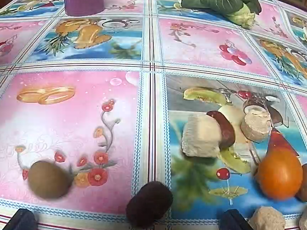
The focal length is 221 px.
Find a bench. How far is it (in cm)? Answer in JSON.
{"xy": [74, 127], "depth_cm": 15.1}
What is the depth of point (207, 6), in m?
0.29
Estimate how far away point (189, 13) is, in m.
0.30
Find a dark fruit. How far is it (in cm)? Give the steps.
Position in the image: (149, 202)
Edges: (130, 224), (167, 186)
Apparent span = √((167 − 130)² + (224 − 186)²) = 53 px
True span ≈ 2.7 cm
Distance from the camera = focal length × true span / apparent span = 221 × 2.7 / 53 = 11.3 cm
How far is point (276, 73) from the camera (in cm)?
20.4
